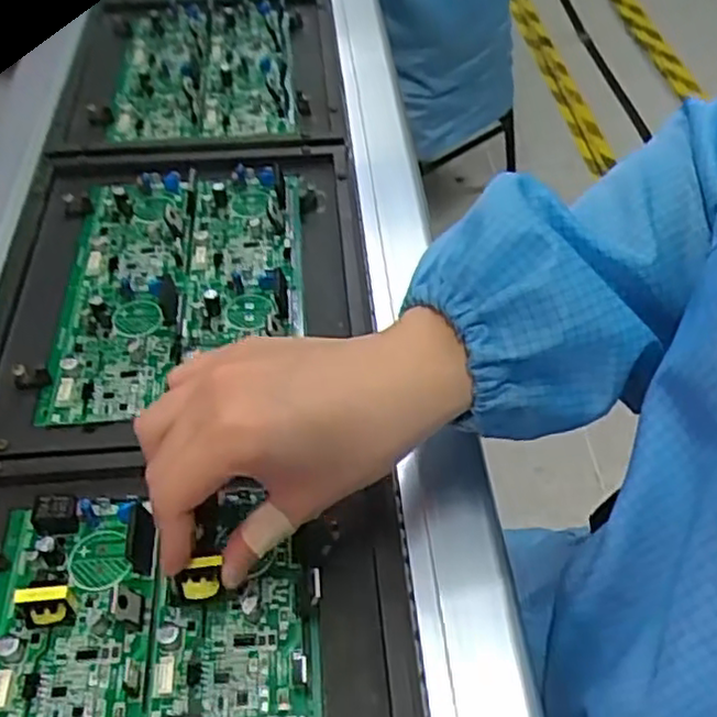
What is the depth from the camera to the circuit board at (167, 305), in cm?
49.6
